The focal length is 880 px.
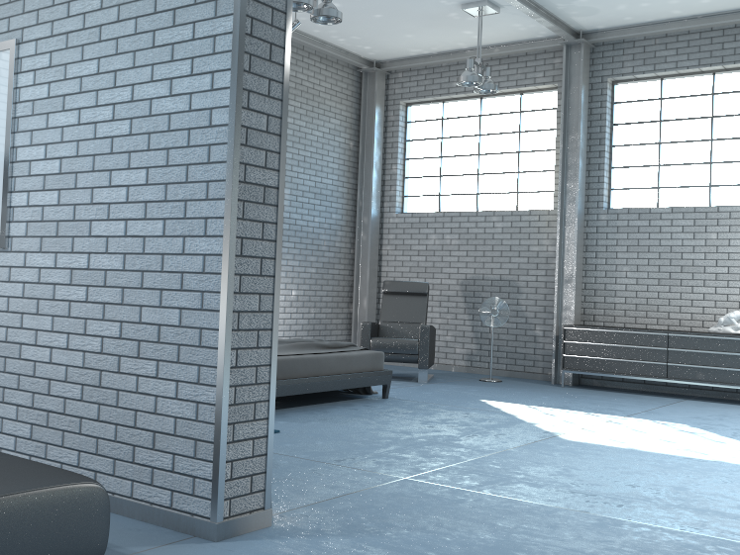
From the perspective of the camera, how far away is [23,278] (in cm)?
408

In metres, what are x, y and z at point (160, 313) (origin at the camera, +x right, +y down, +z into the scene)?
(-0.85, 0.14, 3.53)

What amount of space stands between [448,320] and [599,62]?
3567 mm

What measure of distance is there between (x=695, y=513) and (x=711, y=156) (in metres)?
6.32

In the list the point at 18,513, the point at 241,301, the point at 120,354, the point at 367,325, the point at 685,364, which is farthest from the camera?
the point at 367,325

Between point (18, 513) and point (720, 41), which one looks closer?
point (18, 513)

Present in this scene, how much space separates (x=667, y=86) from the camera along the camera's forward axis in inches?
389

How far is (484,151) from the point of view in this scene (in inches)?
438

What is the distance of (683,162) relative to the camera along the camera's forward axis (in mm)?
9756

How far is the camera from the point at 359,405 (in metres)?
7.43

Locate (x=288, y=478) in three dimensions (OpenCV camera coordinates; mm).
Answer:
(-414, 1022, 4471)

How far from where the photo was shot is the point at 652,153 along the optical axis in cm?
995

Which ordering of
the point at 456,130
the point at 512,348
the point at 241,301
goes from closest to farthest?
the point at 241,301 → the point at 512,348 → the point at 456,130

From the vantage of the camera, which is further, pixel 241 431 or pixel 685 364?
pixel 685 364

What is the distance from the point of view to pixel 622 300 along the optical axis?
9878mm

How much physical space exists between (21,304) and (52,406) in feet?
1.73

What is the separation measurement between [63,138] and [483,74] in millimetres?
6163

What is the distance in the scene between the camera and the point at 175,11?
3550 mm

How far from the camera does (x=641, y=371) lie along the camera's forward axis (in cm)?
922

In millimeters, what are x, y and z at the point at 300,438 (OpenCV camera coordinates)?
(-447, 1037, 5650)

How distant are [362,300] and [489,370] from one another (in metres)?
2.29

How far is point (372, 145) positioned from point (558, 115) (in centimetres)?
245

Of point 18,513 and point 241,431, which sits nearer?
point 18,513
